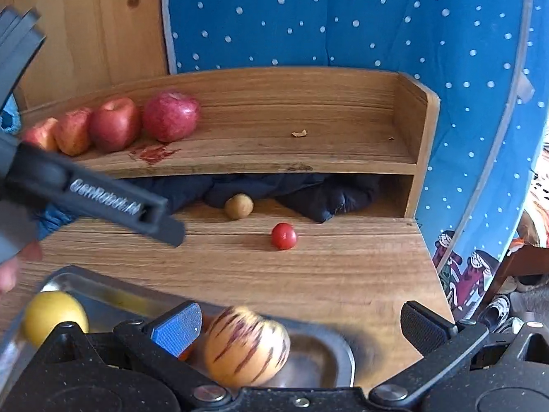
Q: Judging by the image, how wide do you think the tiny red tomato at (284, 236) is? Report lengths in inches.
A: 1.0 in.
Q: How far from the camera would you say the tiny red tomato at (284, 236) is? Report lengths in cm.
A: 28.9 cm.
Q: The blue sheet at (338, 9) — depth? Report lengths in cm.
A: 28.5 cm.
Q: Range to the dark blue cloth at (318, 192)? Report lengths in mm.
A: 322 mm.
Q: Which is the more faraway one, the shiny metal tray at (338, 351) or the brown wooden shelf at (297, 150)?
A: The brown wooden shelf.
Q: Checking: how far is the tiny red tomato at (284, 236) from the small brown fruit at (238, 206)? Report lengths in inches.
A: 2.5 in.
